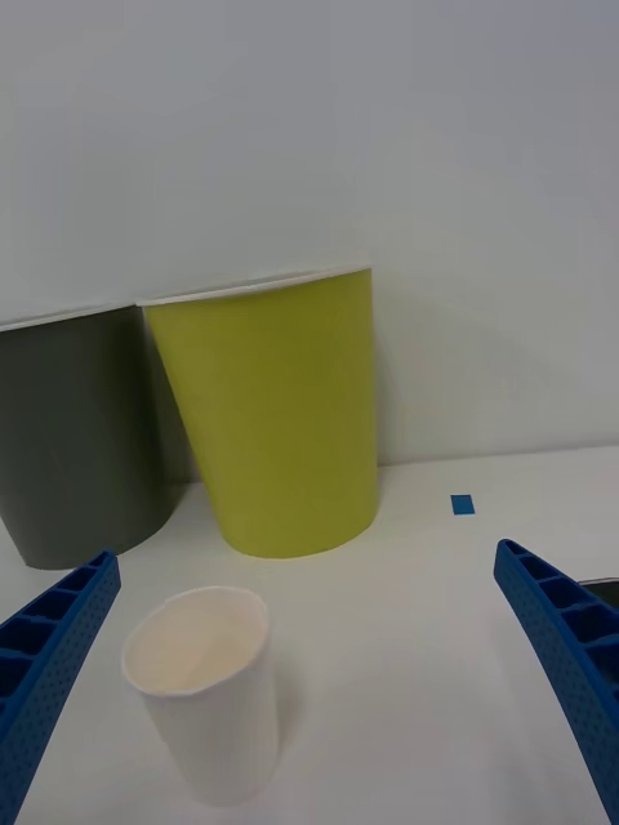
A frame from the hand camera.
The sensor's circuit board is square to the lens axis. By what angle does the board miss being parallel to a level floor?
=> Approx. 73 deg
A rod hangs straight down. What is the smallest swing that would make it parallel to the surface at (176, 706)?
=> Approx. 9 deg
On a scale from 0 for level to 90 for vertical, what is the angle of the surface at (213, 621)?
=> Approx. 75 deg
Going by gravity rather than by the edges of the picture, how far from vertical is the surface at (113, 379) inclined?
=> Approx. 9 deg
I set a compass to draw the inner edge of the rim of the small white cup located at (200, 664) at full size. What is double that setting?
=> Approx. 0.063 metres
